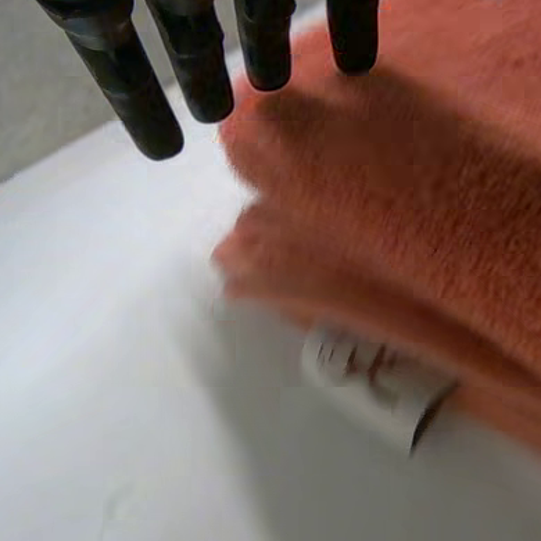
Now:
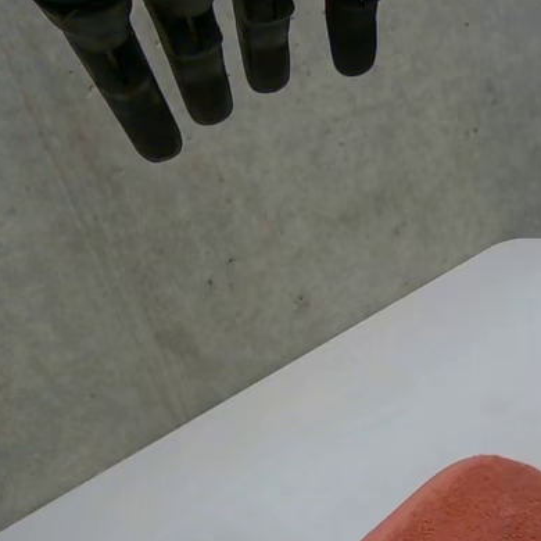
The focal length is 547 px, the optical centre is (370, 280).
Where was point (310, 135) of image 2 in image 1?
out of view
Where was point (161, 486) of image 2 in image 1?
[115, 142]
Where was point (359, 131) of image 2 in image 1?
out of view
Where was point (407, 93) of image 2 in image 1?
out of view
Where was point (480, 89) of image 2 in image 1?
out of view
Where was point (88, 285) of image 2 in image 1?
out of view
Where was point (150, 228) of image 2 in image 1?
out of view
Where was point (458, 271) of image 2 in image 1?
out of view
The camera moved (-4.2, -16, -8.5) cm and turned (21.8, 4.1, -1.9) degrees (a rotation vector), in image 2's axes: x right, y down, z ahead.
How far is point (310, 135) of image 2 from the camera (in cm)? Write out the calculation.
In image 1: out of view, so can't triangulate
Estimated depth ≈ 77.4 cm
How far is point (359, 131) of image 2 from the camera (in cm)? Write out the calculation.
In image 1: out of view, so can't triangulate
Estimated depth ≈ 82.3 cm
